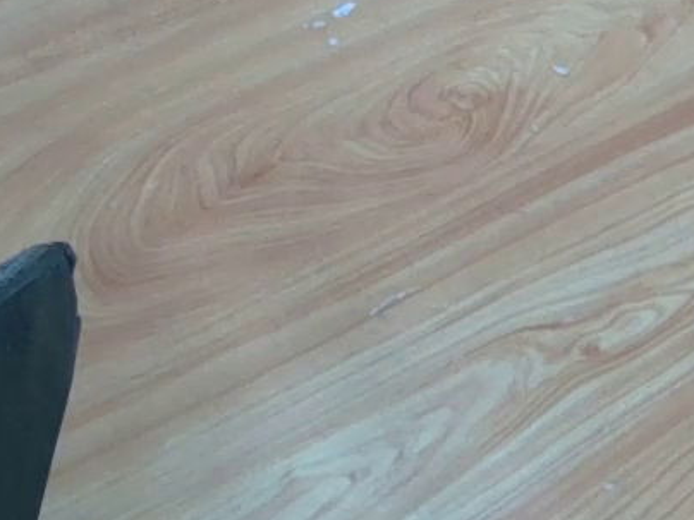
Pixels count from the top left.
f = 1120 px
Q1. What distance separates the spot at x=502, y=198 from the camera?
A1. About 361 mm.

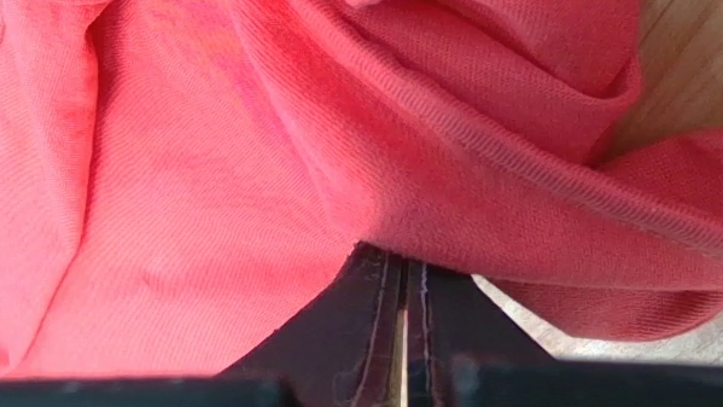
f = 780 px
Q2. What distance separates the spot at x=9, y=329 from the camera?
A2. About 285 mm.

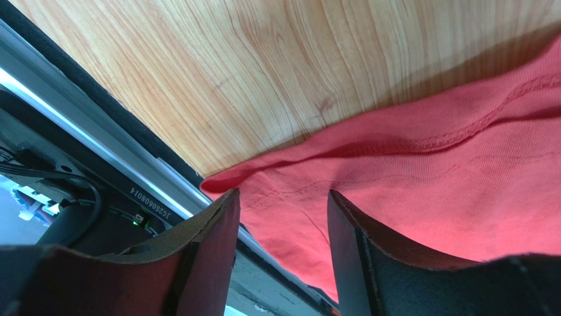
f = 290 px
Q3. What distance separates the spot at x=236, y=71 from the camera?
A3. About 111 mm.

